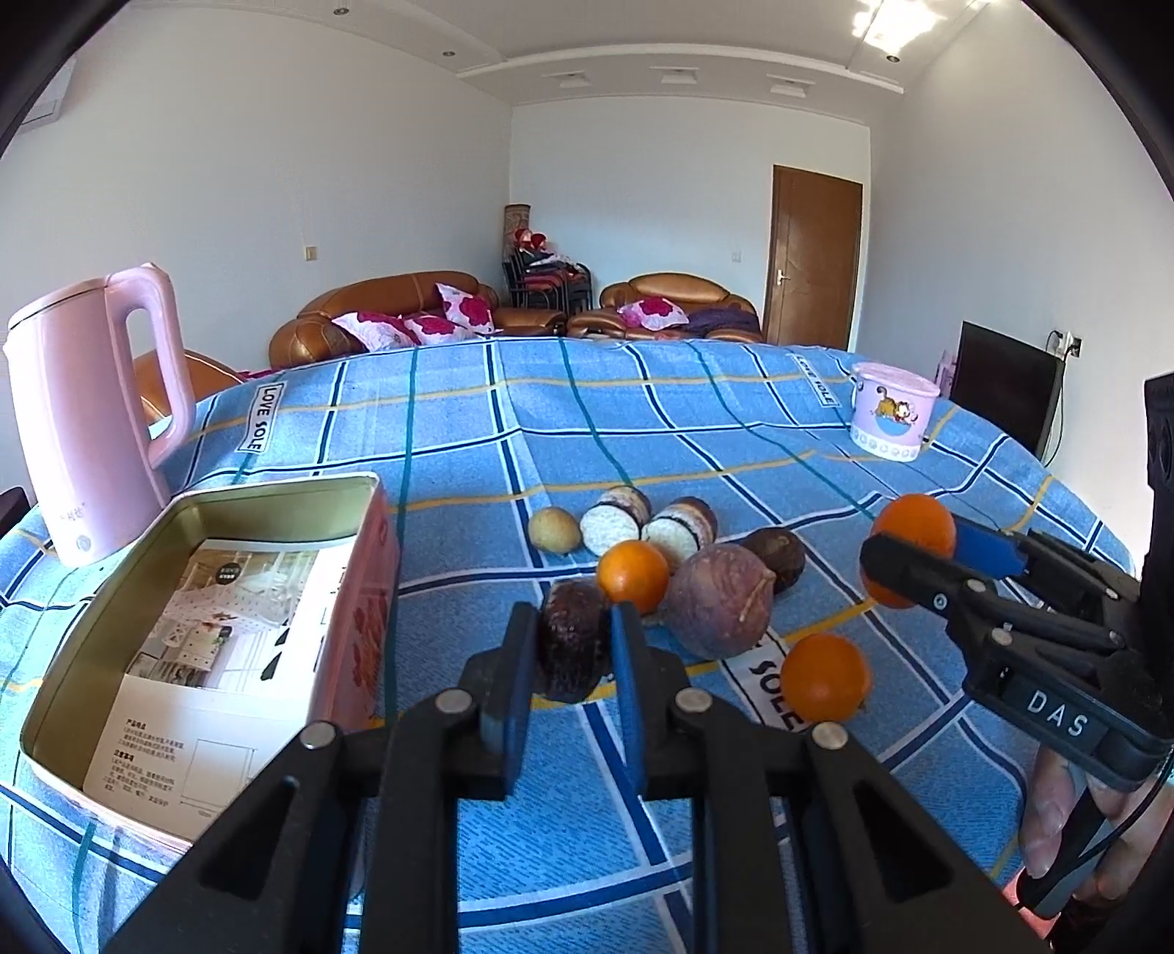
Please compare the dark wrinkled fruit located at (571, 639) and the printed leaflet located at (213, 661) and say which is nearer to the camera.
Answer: Closer: the dark wrinkled fruit
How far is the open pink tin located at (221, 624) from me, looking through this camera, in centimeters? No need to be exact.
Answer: 18 cm or so.
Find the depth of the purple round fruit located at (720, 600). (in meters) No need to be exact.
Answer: Looks like 0.16 m.
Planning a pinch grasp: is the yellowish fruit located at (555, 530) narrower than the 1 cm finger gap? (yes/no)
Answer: no
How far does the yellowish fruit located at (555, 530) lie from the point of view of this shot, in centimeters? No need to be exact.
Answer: Depth: 24 cm.
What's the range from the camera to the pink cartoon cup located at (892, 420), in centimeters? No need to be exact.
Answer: Looks like 36 cm.
